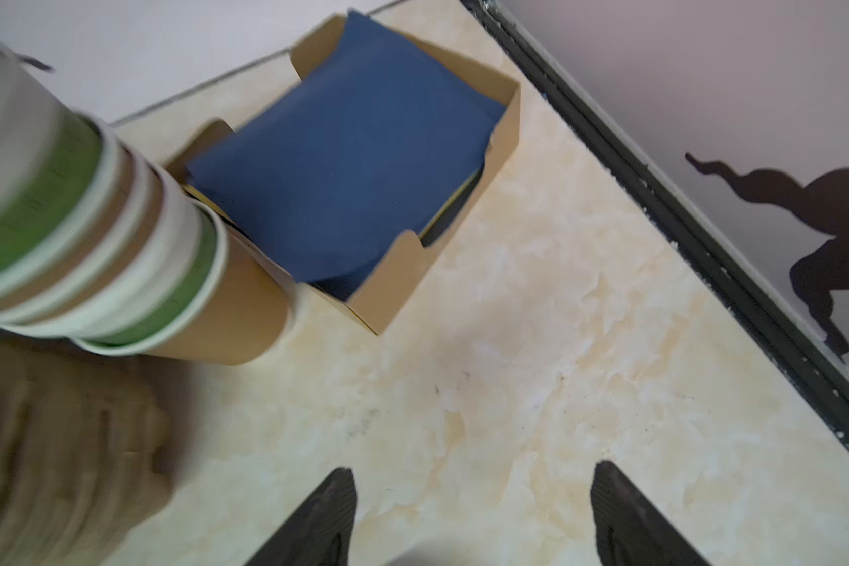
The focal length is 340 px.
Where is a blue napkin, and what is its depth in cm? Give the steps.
Position in the image: (345, 167)
Opposite edges: (258, 246), (435, 59)
Span in the image = √((435 − 258)² + (246 − 59)²) = 257 px
Real span ≈ 20.0 cm
Distance = focal length × real span / span in the image = 340 × 20.0 / 257 = 26.5 cm
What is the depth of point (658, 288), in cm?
25.0
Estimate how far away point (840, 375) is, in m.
0.243
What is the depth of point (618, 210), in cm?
28.0
